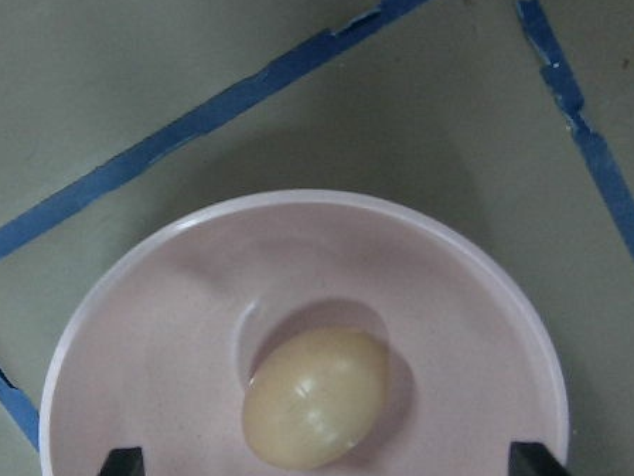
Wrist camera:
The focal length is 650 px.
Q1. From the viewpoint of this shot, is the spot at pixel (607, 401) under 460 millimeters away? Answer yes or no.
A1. yes

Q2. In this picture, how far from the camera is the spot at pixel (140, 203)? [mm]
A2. 237 millimeters

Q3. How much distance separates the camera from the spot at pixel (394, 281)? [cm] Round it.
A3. 24 centimeters

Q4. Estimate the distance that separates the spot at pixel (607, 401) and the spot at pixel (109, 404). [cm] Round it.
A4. 19 centimeters

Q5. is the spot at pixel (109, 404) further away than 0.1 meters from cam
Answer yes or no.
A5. yes

